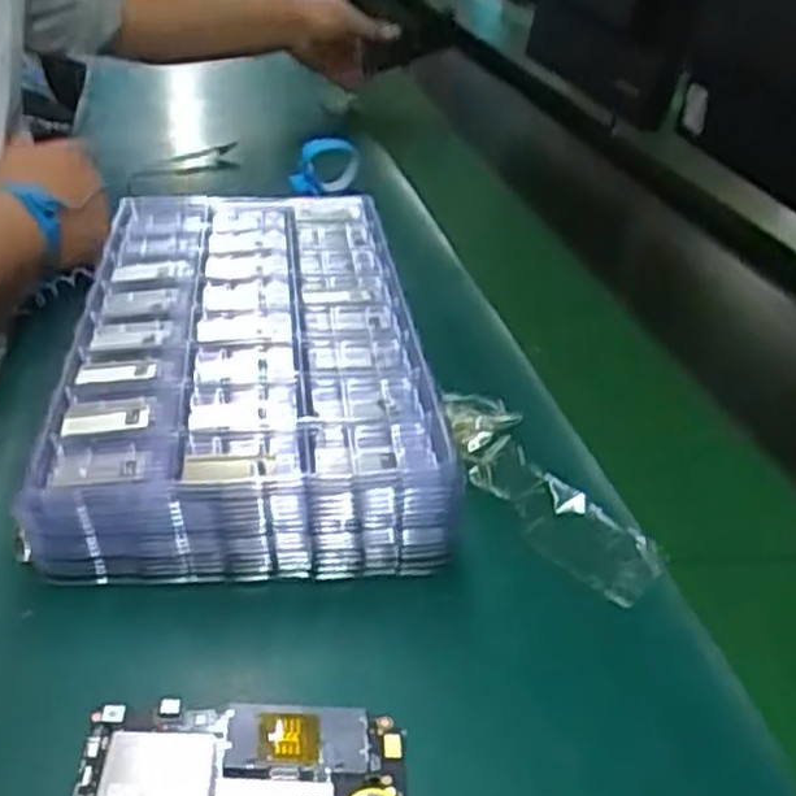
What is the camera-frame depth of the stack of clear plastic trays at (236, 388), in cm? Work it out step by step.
Opposite edges: (22, 480), (461, 478)
Real span across the view ≈ 27.8 cm
Span in the image = √((461 − 22)² + (480 − 478)²) = 439 px
Focal length ≈ 900 px
Distance from the camera = focal length × real span / span in the image = 900 × 27.8 / 439 = 57.0 cm
